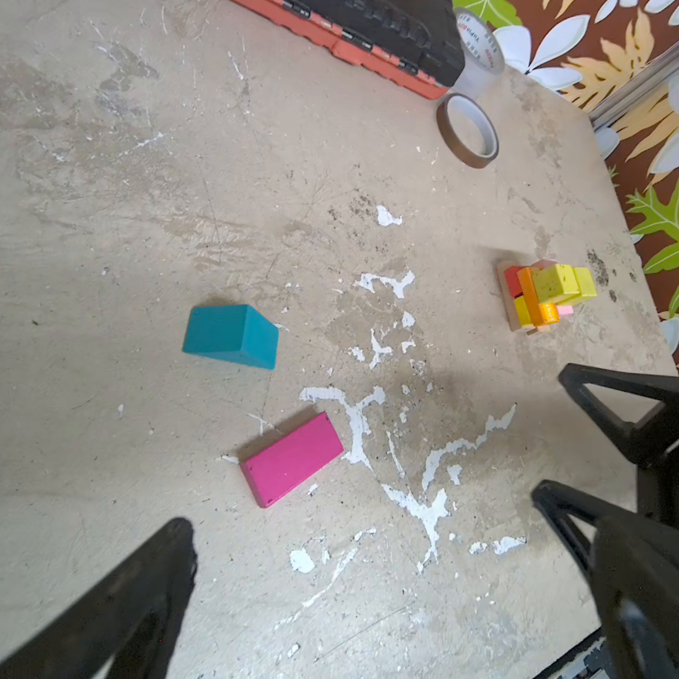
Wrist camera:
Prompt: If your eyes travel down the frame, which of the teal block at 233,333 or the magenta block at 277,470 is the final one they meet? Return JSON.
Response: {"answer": "the magenta block"}

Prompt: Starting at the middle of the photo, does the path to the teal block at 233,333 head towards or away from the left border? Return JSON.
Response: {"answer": "towards"}

